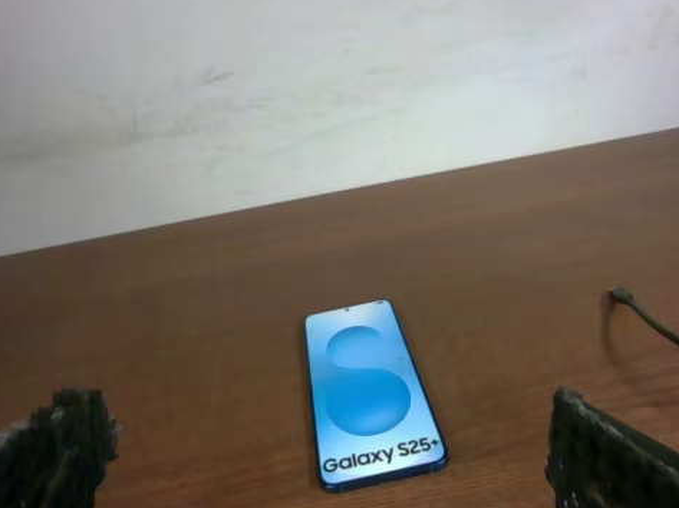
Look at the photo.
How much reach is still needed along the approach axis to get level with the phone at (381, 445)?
12.6 centimeters
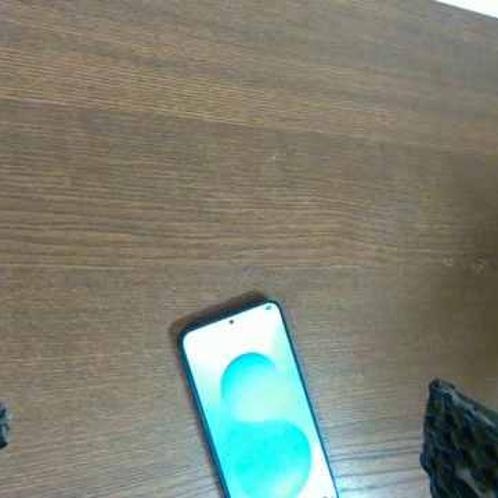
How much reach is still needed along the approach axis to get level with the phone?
15.8 centimeters
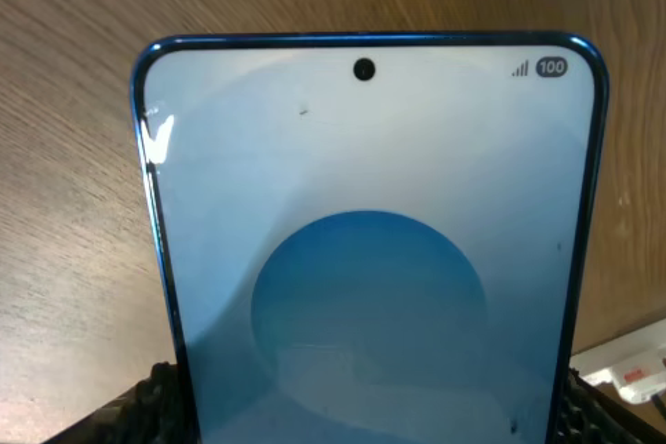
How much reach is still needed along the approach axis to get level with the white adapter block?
28.0 centimeters
